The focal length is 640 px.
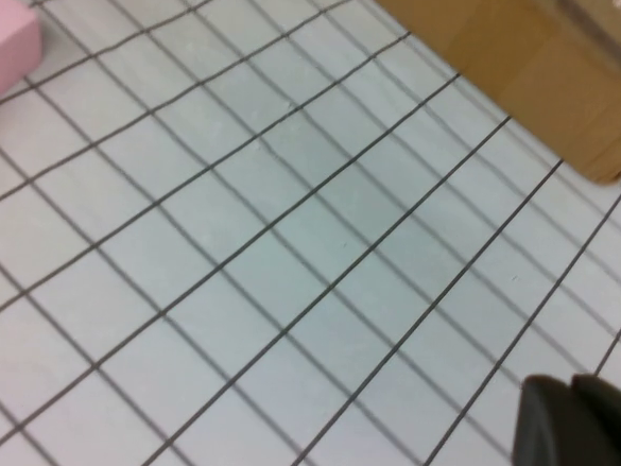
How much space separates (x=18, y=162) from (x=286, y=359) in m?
0.168

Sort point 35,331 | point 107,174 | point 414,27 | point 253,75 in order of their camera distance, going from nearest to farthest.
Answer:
point 35,331 → point 107,174 → point 253,75 → point 414,27

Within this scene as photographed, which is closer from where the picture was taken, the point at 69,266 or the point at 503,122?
the point at 69,266

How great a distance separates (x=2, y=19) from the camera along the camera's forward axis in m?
0.330

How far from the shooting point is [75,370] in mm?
288

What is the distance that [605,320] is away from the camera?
1.318 ft

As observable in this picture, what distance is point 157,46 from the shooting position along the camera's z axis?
396 millimetres

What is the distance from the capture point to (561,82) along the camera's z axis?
42.7 cm

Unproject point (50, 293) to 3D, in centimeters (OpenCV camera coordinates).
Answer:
(-12.1, 2.8, 30.2)

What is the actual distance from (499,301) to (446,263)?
3.8 cm

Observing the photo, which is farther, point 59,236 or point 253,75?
point 253,75

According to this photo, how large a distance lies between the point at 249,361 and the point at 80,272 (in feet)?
0.304

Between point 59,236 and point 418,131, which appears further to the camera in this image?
point 418,131

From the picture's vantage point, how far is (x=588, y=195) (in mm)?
453

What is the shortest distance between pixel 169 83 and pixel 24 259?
13.8 centimetres

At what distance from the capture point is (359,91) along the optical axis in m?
0.433

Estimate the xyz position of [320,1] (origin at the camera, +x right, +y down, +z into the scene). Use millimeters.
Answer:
(7, -164, 463)

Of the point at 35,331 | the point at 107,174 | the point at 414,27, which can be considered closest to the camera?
the point at 35,331

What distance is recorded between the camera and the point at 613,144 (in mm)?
430

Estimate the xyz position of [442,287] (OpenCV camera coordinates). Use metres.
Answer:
(0.077, 0.032, 0.375)

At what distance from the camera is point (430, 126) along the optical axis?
1.435 ft

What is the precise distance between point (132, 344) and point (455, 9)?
1.011 feet

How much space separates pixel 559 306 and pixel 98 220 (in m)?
0.274
